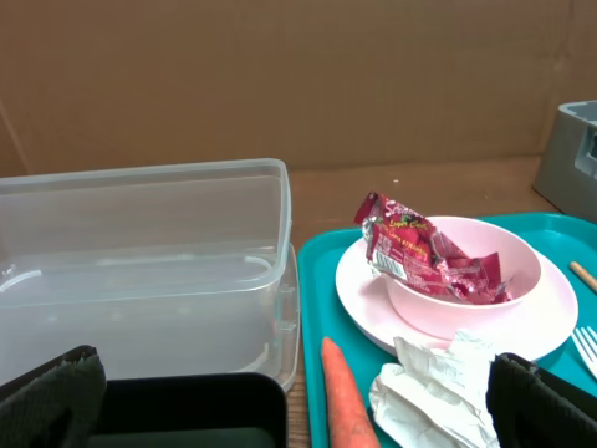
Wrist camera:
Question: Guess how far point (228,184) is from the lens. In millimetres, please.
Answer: 378mm

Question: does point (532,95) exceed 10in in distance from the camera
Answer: Yes

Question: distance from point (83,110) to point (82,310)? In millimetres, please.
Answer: 430mm

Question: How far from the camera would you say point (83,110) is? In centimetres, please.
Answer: 56.7cm

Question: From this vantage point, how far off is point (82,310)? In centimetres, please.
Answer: 23.6cm

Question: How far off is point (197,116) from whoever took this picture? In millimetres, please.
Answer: 573mm

